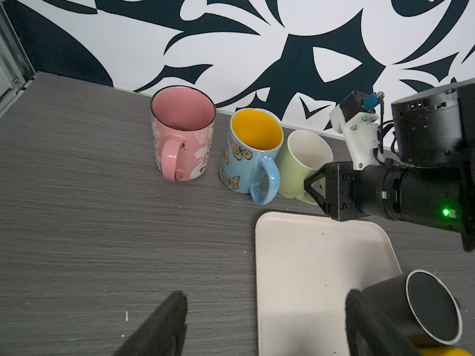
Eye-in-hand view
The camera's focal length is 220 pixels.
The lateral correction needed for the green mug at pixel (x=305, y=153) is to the right.
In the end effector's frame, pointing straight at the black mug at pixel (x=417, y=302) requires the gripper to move down.
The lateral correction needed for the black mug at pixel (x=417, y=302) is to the right.
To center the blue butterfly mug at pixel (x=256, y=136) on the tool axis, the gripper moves 8 mm to the left and 29 mm down.
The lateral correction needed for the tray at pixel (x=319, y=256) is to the right.
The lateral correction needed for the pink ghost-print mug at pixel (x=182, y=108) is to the left.
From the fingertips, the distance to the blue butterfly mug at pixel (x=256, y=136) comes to 315 mm.
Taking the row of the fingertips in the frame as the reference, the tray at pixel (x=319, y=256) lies above it.
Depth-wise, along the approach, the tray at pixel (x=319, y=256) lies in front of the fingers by 221 mm.
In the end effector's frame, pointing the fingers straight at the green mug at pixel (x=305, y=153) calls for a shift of 82 mm to the right and 63 mm down.
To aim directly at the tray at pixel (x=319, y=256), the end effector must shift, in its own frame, down.
